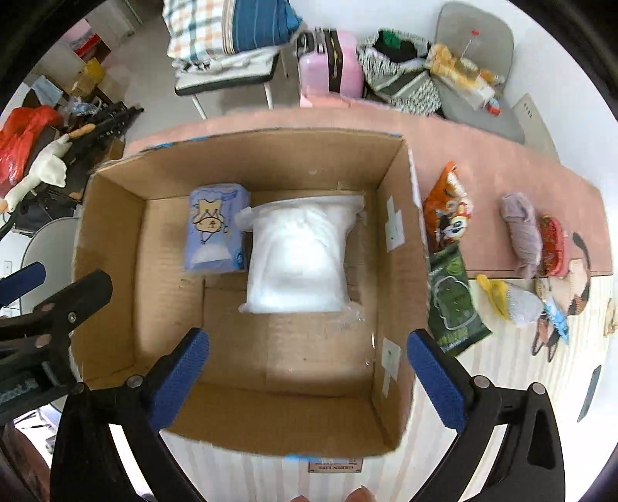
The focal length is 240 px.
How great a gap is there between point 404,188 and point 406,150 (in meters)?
0.031

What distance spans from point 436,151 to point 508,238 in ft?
0.548

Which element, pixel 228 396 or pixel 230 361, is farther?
pixel 230 361

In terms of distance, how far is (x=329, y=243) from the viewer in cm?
20.2

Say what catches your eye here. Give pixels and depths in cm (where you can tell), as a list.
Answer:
- open cardboard box [112, 239]: 22.8 cm
- pink cover [483, 154]: 27.0 cm
- orange snack bag [448, 205]: 22.7 cm
- blue printed soft pack [216, 235]: 24.0 cm
- yellow-and-white cloth [513, 301]
- rolled grey cloth [521, 232]

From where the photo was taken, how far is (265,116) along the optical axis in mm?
294

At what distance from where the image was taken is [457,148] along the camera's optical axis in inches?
10.76

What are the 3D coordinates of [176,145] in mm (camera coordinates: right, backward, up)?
(-119, -174, 106)

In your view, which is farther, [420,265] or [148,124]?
[148,124]

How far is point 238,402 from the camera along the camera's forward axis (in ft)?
0.702

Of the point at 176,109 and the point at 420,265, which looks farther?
the point at 176,109

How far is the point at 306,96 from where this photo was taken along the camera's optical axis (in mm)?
691

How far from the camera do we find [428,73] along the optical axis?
617mm

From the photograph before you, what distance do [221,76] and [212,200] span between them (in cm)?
78.8

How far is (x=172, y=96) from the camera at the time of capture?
46.73 inches

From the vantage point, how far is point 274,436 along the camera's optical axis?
0.159 meters

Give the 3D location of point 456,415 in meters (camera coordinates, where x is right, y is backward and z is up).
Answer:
(0.050, -0.055, -0.051)

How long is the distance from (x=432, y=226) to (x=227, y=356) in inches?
10.81
